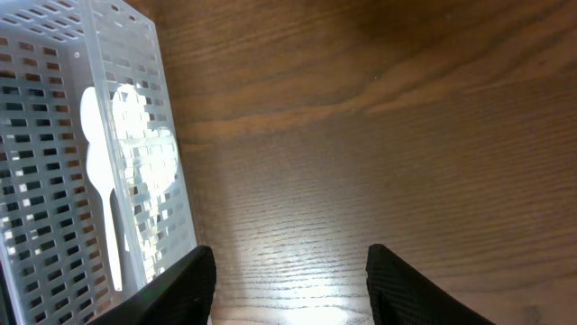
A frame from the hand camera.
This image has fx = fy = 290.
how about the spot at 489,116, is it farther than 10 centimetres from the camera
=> Yep
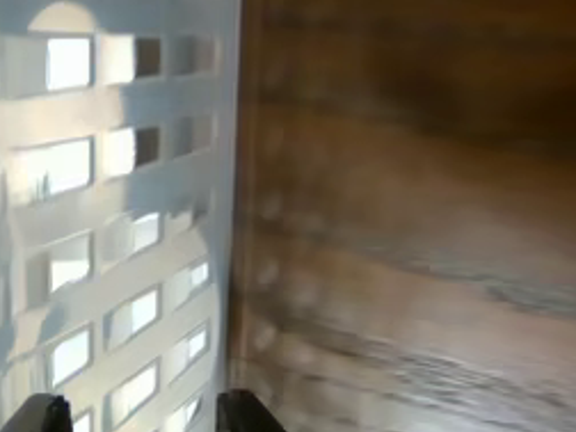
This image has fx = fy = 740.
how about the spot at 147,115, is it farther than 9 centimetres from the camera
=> Yep
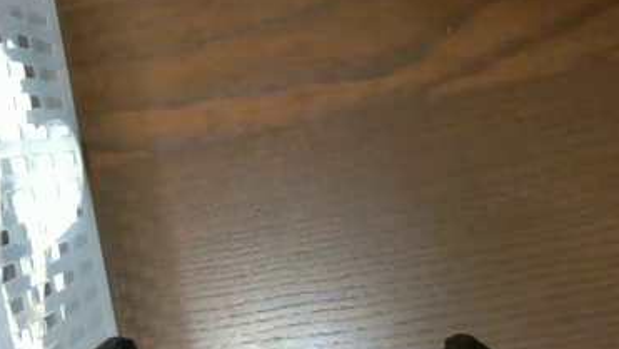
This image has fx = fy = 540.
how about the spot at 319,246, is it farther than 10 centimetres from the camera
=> Yep
